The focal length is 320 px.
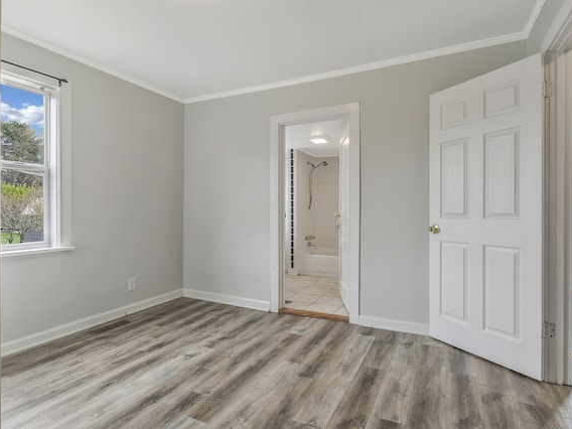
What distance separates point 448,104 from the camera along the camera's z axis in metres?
2.49

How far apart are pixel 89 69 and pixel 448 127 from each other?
3.12 m

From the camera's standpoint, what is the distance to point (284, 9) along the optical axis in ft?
7.05

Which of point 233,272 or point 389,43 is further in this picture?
point 233,272

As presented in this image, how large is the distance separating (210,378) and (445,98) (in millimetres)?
2652

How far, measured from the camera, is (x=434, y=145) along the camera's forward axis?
2.59 meters

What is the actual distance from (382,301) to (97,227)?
270 cm

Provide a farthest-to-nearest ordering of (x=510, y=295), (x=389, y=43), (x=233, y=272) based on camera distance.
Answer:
(x=233, y=272)
(x=389, y=43)
(x=510, y=295)

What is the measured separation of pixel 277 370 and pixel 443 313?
139cm

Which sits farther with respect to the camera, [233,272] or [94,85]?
[233,272]

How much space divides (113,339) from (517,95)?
3484 millimetres

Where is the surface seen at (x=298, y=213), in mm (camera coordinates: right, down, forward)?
(228, -7, 5758)

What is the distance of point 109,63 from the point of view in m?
3.00

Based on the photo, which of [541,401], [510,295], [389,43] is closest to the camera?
[541,401]

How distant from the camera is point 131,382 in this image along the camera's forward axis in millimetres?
2033

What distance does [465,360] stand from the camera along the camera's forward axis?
228cm

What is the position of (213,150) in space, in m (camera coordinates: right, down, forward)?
(-0.83, -0.74, 3.77)

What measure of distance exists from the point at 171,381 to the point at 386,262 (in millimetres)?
1923

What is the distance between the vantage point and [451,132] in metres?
2.46

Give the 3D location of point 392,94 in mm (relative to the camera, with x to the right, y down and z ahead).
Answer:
(946, -1068, 2854)

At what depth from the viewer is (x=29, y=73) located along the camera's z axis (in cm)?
253

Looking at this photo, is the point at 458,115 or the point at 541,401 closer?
the point at 541,401

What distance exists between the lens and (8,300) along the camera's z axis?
242 cm
